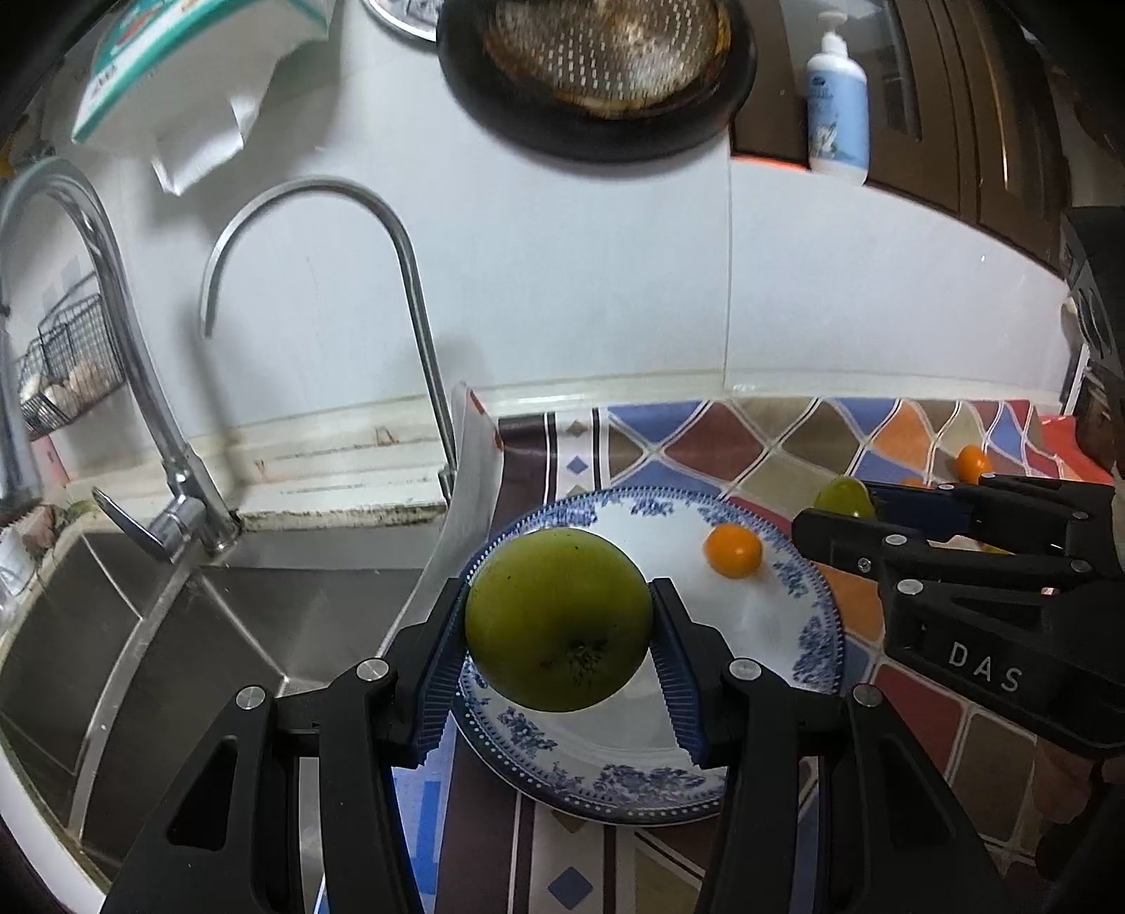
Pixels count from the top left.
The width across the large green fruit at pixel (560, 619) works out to 4.5 cm.
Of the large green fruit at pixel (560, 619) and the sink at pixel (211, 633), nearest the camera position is the large green fruit.
